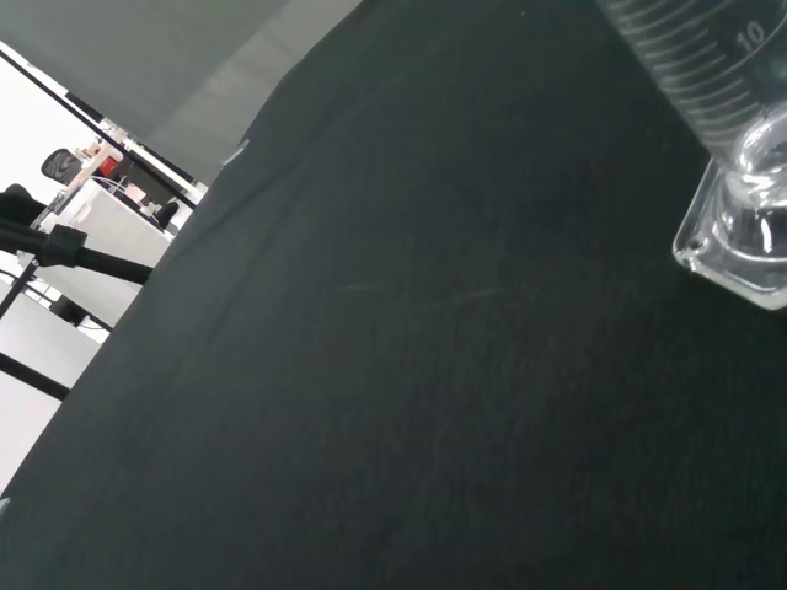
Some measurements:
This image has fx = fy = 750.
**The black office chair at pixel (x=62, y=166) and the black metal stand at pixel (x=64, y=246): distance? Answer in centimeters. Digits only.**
587.2

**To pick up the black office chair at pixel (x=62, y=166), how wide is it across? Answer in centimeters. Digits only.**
25.0

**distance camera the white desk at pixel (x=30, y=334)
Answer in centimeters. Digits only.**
239.7

